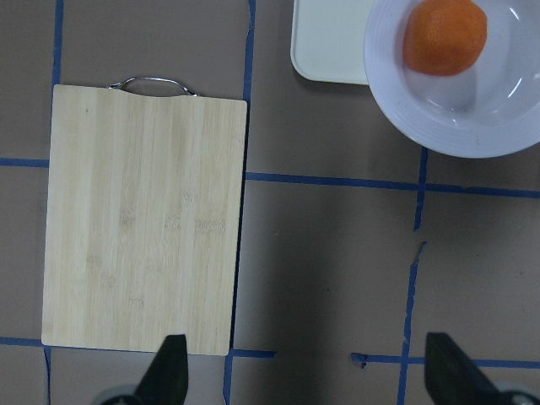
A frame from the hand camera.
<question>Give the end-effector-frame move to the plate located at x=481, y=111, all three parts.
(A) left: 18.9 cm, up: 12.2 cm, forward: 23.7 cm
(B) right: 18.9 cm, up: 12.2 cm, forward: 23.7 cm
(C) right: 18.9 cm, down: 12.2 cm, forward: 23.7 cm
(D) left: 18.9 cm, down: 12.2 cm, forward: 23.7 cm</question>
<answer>(B) right: 18.9 cm, up: 12.2 cm, forward: 23.7 cm</answer>
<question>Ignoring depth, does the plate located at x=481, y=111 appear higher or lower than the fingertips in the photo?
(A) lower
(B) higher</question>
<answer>(B) higher</answer>
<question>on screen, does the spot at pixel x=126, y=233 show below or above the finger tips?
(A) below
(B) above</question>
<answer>(B) above</answer>
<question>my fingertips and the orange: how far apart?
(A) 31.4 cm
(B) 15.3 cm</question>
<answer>(A) 31.4 cm</answer>
